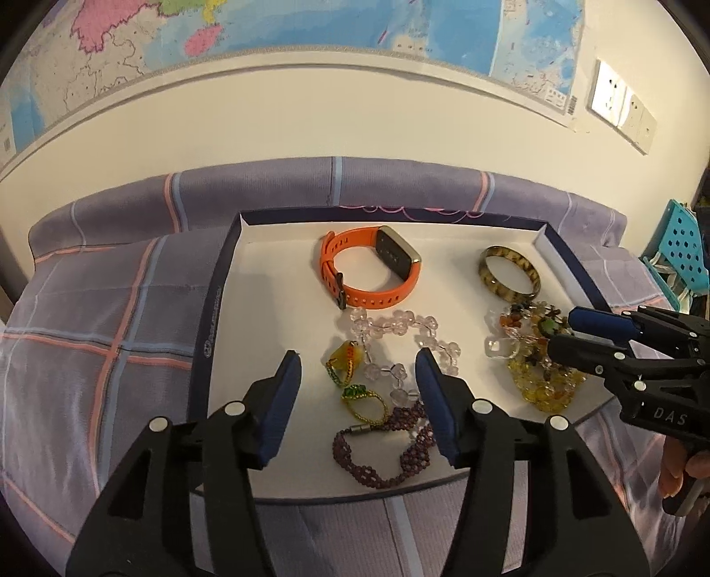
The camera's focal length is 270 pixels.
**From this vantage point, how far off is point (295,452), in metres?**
0.11 metres

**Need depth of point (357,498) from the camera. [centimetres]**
8 centimetres

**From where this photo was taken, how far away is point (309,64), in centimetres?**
18 centimetres

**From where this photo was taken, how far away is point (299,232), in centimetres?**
20 centimetres

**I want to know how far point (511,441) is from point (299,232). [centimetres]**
19 centimetres

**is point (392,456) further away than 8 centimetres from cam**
yes

